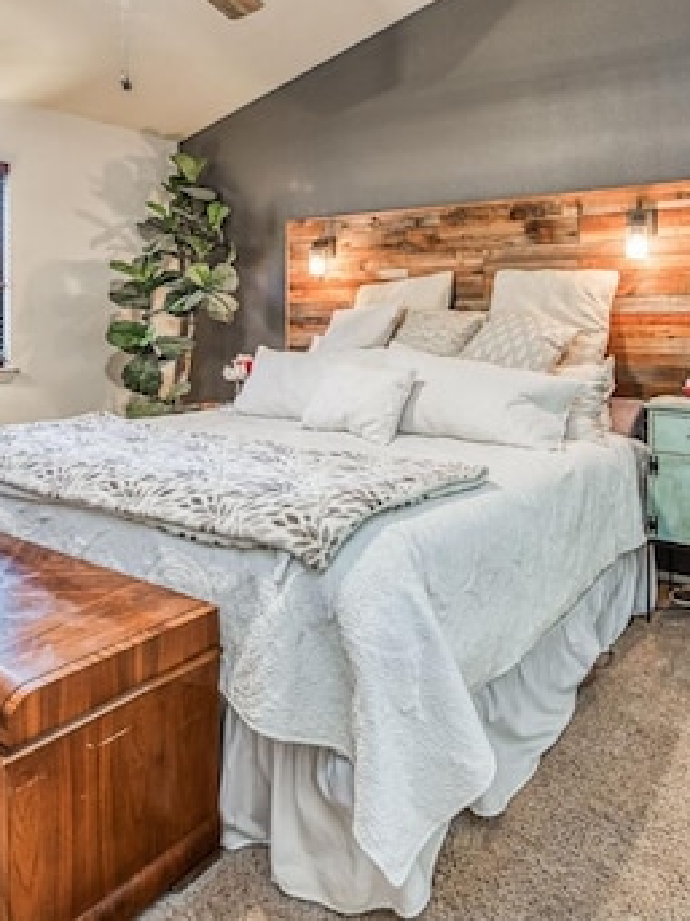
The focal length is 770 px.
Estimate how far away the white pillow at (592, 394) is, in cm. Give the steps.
Edge pixels: (586, 362), (586, 439)
Actual size ≈ 30.2 cm
Apparent size = 439 - 362 = 77 px
Distance = focal length * actual size / apparent size = 770 * 30.2 / 77 = 302.0 cm
